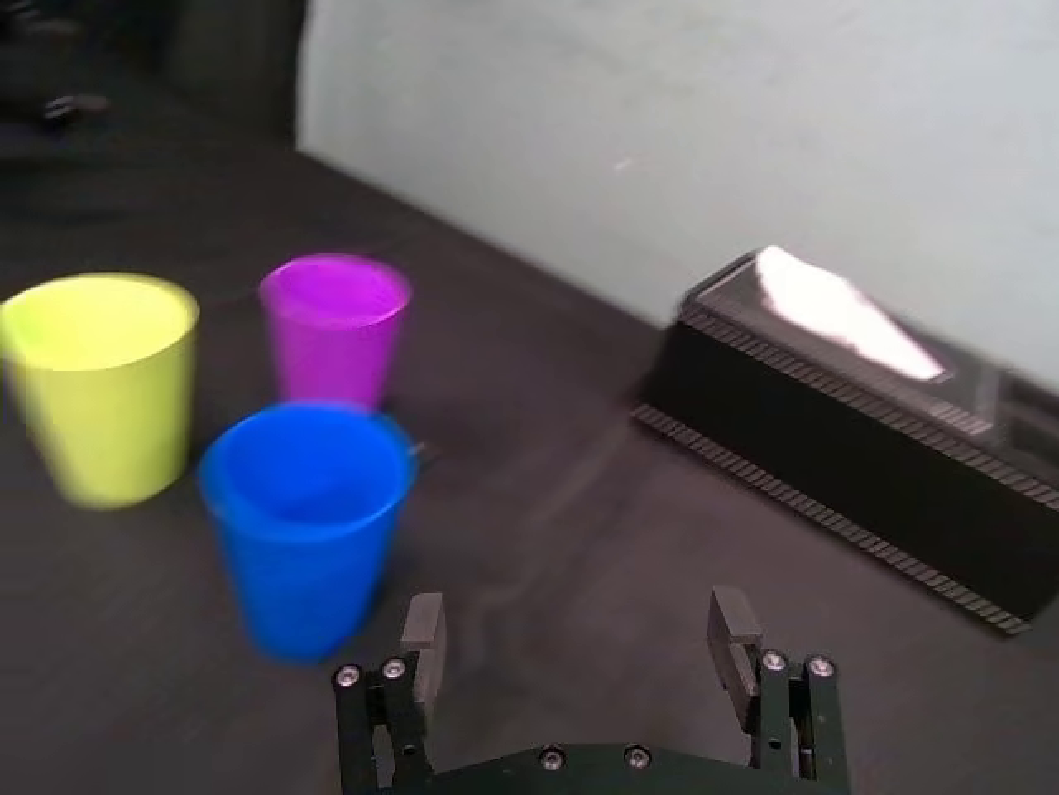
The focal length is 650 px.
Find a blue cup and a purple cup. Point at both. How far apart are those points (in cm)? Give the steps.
Blue cup: pixel (306, 481), depth ≈ 25.8 cm
Purple cup: pixel (333, 305), depth ≈ 34.6 cm
Gap across the image ≈ 8.5 cm
Depth gap = 34.6 - 25.8 = 8.8 cm
Total distance = sqrt(gap across the image^2 + depth gap^2) = sqrt(8.5^2 + 8.8^2) = 12.2 cm
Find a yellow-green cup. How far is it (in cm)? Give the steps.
Position in the image: (96, 346)
Edge pixels: (99, 274), (99, 507)
Apparent size = 507 - 274 = 233 px
Real size ≈ 9.9 cm
Distance from the camera = focal length * real size / apparent size = 650 * 9.9 / 233 = 27.6 cm
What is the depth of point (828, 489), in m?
0.368
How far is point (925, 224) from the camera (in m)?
0.631
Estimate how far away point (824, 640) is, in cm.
31.8
